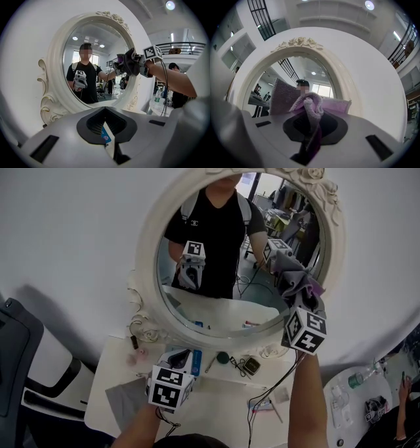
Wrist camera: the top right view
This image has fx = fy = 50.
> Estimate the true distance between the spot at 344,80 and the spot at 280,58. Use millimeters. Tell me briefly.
Straight-line distance, the spot at 344,80 to the spot at 280,58: 343 mm.
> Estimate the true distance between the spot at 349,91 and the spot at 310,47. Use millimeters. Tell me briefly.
Straight-line distance, the spot at 349,91 to the spot at 310,47: 210 mm.
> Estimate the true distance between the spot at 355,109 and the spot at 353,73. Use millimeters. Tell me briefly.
Straight-line distance, the spot at 355,109 to the spot at 353,73: 91 mm.
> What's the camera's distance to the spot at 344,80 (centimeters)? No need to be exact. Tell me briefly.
The estimated depth of the spot at 344,80 from the camera is 10 cm.
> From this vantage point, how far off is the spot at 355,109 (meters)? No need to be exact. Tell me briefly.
The estimated depth of the spot at 355,109 from the camera is 0.08 m.
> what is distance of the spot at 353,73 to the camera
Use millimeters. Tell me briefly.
Relative to the camera, the spot at 353,73 sits at a depth of 114 mm.
